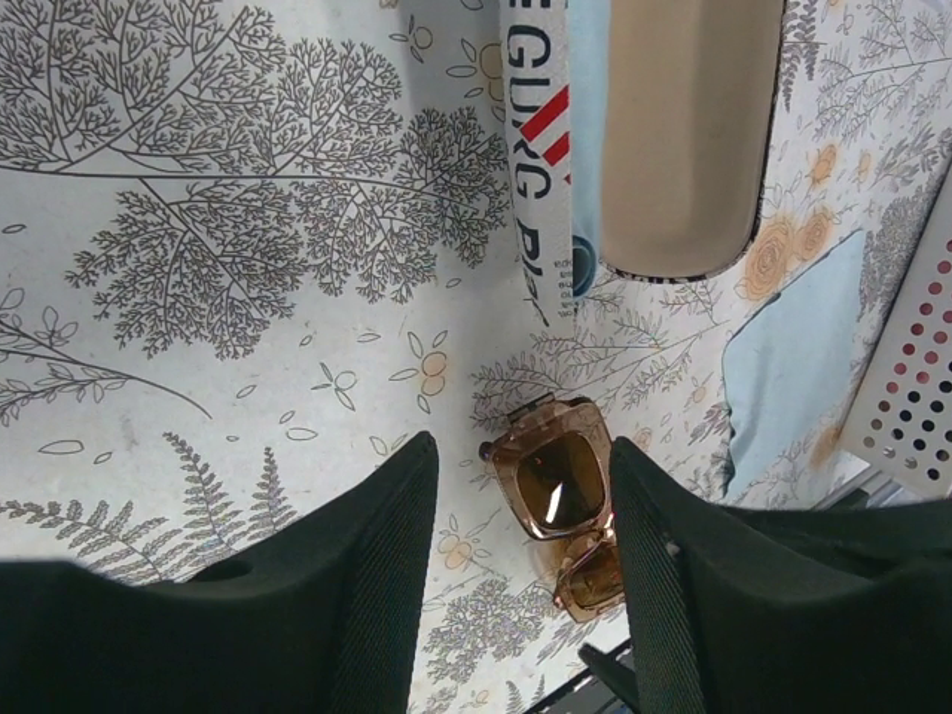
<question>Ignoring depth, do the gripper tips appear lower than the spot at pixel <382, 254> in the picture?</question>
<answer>Yes.</answer>
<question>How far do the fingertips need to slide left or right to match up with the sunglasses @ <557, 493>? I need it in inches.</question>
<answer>0.4 inches right or so.</answer>
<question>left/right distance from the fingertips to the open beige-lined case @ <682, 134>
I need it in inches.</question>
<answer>Something like 2.0 inches right.</answer>
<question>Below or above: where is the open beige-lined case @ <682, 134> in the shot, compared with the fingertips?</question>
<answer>The open beige-lined case @ <682, 134> appears above the fingertips in the shot.</answer>
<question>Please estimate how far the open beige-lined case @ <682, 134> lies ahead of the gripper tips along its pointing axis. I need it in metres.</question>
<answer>0.113 metres from the fingertips.</answer>
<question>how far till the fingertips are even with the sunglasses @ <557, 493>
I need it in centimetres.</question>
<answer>3.5 centimetres more.</answer>
